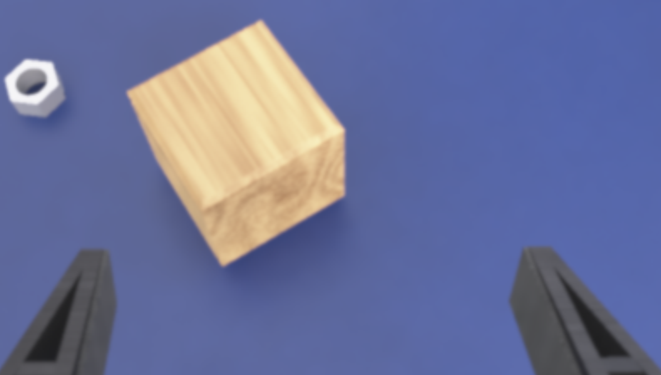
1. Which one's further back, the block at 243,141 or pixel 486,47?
pixel 486,47
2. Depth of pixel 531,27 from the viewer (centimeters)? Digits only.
21.8
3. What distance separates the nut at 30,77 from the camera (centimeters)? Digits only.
21.1
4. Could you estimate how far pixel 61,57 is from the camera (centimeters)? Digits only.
21.7
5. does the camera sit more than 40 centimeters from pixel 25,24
No
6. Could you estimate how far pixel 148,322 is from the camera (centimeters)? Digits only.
18.3
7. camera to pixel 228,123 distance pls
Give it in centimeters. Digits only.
16.7
